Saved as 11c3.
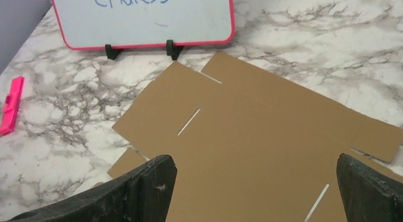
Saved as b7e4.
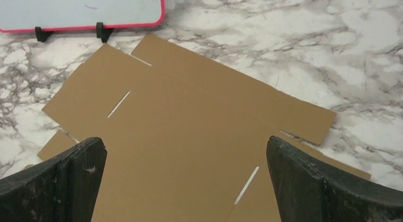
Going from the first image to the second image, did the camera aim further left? no
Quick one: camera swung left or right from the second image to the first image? left
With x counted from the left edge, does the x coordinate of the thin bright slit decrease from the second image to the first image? no
